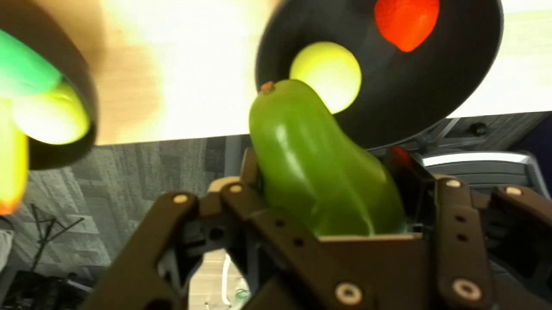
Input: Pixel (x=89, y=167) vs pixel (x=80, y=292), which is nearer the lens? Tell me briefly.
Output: pixel (x=89, y=167)
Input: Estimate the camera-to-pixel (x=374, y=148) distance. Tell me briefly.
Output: About 0.27 m from the camera.
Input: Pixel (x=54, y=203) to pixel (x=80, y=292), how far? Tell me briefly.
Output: Around 1.84 m.
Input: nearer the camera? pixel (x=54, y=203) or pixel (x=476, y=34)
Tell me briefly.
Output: That would be pixel (x=476, y=34).
